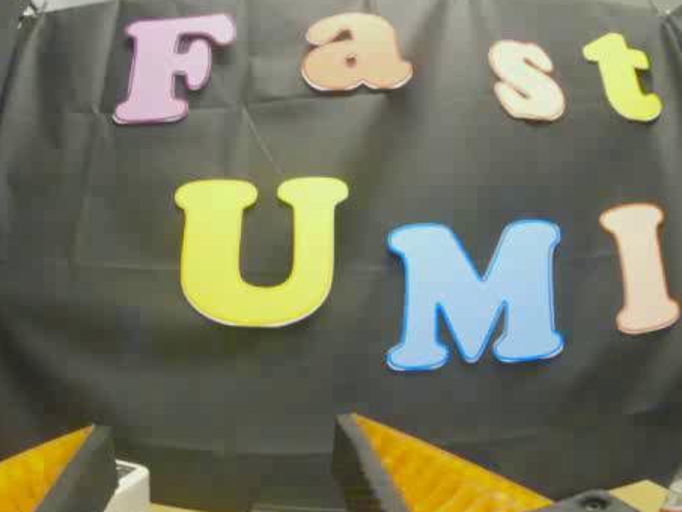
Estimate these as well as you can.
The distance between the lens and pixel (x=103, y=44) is 108.8 cm.
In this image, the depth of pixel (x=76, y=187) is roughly 98.1 cm.
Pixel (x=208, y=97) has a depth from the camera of 106.9 cm.
